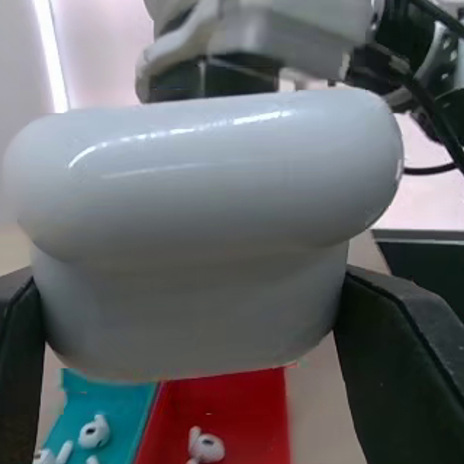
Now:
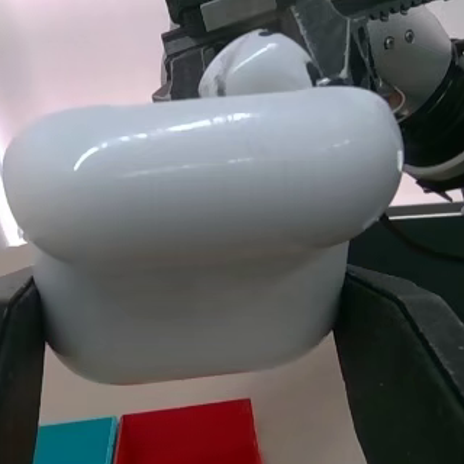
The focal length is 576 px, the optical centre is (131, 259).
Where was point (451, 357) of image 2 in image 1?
on the gripper
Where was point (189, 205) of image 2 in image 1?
moved
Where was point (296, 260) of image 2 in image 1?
on the gripper
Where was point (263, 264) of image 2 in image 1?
on the gripper
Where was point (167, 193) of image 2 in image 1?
moved
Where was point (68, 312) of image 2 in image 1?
on the gripper
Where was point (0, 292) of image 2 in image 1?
on the gripper
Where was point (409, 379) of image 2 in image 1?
on the gripper
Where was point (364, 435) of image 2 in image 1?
on the gripper
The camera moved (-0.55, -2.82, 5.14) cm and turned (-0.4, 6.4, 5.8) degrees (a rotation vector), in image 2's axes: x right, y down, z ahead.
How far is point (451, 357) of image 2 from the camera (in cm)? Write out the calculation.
Match in image 1: it moves with the camera, so can't triangulate
Depth by eye: about 6.6 cm
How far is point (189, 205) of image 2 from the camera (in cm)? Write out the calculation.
Match in image 1: it moved, so can't triangulate
Depth by eye: about 7.1 cm
